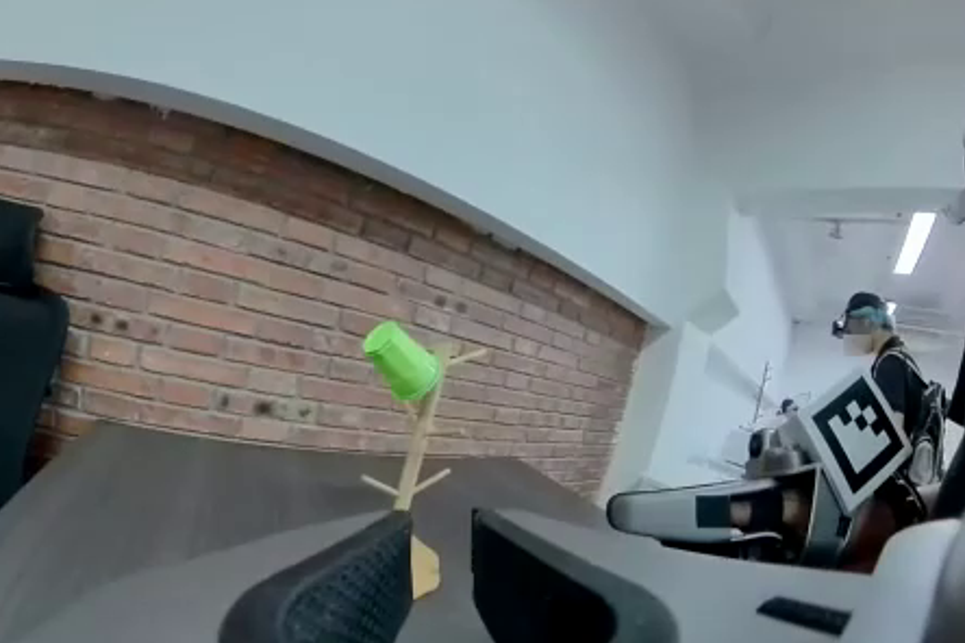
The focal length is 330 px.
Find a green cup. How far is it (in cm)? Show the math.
Pixel: (407, 366)
Endpoints: (371, 332), (427, 389)
Apparent span = √((427 − 371)² + (389 − 332)²) = 80 px
Real span ≈ 9.4 cm
Depth = focal length × real span / apparent span = 330 × 9.4 / 80 = 38.8 cm
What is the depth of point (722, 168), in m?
1.26
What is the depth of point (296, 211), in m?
0.69
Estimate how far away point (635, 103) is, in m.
1.08
